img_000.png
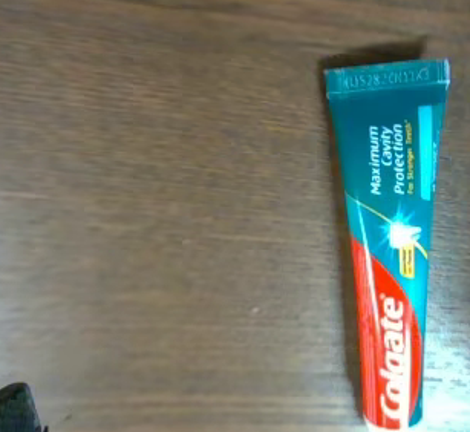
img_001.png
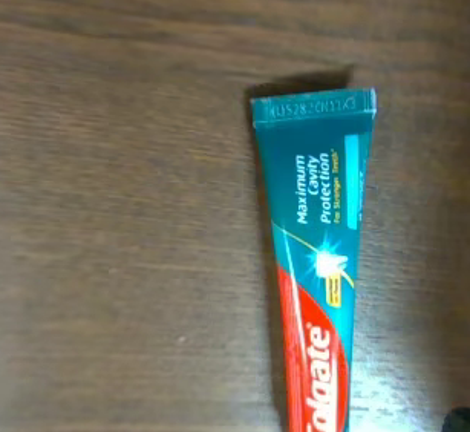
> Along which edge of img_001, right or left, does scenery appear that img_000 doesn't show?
Right
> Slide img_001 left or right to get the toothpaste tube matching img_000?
Right
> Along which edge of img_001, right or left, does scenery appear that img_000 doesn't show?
Right
